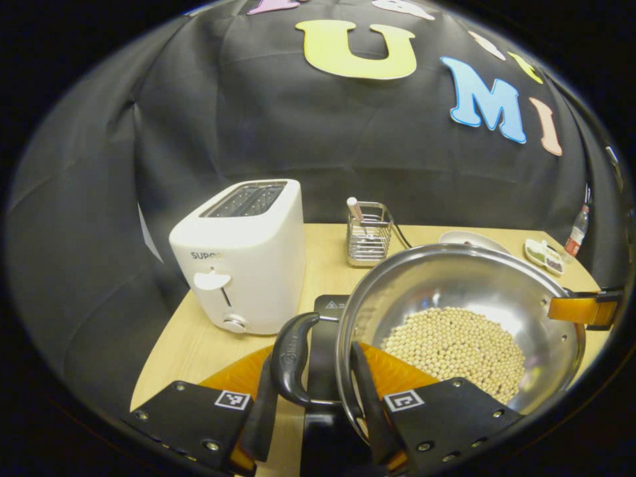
**Question:** The black induction cooktop: less than 100 millimeters from camera?
**Answer:** no

**Question:** Tell me the distance from the camera to the pot located at (459, 318). Measure in mm. Reply in plain English.
**Answer:** 212 millimeters.

